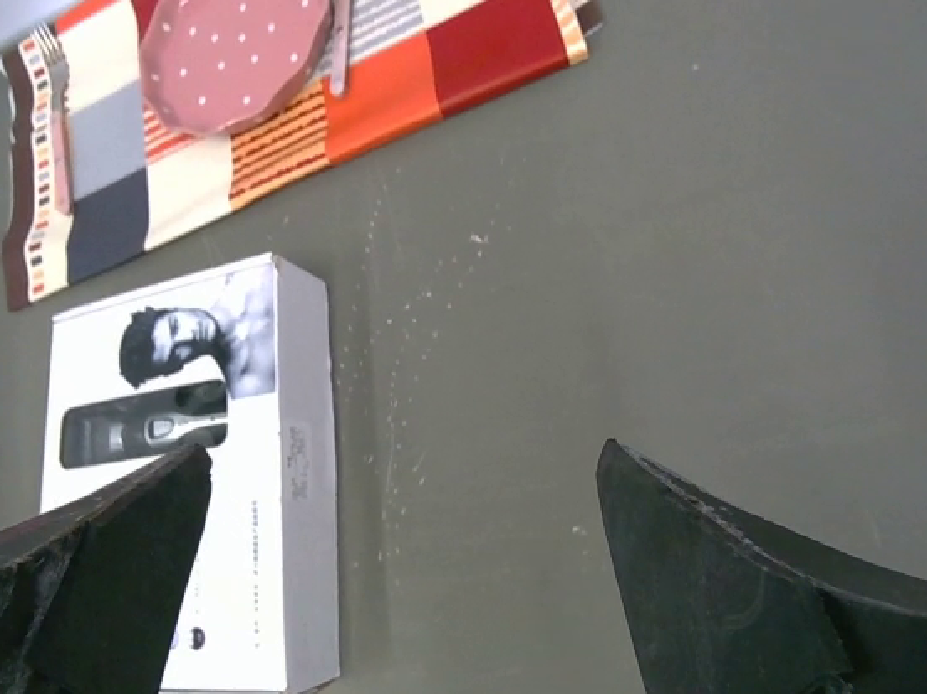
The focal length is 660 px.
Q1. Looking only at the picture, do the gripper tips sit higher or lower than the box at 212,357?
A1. Lower.

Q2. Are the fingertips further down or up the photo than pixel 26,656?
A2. Up.

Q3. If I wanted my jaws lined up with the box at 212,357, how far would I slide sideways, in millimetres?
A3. Left by 131mm.

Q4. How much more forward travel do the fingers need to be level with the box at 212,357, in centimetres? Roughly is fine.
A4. Approximately 20cm.

